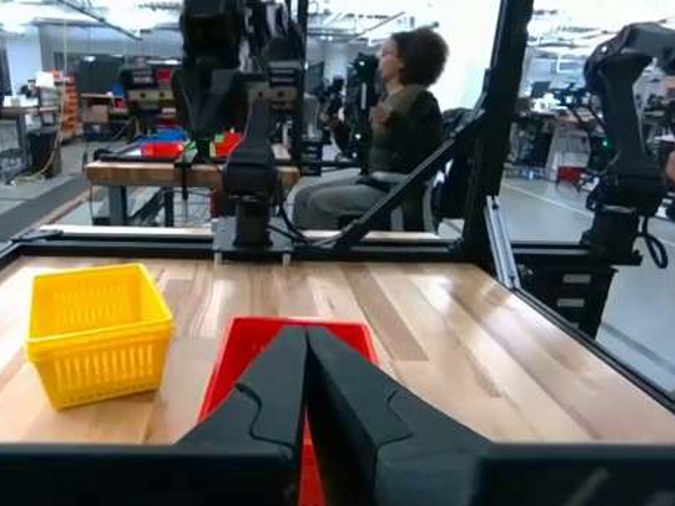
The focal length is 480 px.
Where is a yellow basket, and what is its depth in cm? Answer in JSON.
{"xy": [98, 298], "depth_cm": 51.7}
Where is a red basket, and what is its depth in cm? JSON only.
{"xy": [253, 331], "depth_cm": 41.0}
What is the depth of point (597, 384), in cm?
46.6
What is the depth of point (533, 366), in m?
0.495
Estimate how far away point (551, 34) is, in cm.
419.3
